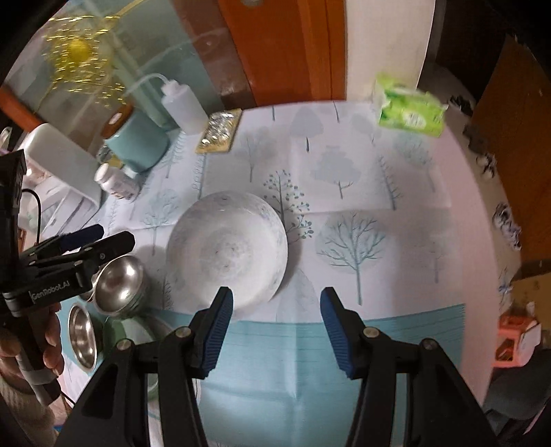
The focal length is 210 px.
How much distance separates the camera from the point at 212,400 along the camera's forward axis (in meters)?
0.233

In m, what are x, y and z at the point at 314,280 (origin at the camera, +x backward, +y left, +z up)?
(-0.261, -0.049, -0.055)

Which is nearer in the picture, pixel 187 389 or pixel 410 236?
pixel 187 389

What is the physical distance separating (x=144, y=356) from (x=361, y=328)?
9.0 centimetres

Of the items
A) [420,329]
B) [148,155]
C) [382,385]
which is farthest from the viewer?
[148,155]

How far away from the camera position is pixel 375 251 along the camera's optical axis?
25.6 centimetres

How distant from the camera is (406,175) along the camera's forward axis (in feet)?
0.906

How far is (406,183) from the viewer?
0.272 meters

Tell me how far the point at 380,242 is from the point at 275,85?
14.08 inches

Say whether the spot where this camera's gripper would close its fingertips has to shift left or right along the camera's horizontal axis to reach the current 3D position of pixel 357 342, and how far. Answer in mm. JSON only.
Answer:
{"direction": "right", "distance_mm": 31}

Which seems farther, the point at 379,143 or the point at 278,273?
the point at 379,143

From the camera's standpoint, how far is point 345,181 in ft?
0.955

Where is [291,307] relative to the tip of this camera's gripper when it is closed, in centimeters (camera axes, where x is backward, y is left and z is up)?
(-12.7, -1.8, -5.3)

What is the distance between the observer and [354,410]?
197mm

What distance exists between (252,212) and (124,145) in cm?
29.2

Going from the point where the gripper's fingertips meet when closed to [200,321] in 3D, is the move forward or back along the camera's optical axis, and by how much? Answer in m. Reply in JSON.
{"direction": "back", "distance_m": 0.044}

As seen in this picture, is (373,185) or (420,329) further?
(373,185)

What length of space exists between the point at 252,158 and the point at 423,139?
0.318m

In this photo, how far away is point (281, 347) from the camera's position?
243mm

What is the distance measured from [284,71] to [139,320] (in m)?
0.514

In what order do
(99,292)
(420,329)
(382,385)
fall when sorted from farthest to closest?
(99,292), (420,329), (382,385)

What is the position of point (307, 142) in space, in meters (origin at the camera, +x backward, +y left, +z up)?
(-0.324, -0.052, 0.158)

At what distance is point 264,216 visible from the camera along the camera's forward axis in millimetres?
295

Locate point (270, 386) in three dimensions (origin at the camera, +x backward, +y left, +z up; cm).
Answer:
(-22.9, 0.8, -20.0)

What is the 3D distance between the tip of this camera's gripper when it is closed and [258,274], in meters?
0.149

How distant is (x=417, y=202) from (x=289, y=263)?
0.700 feet

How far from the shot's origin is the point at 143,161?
0.348 m
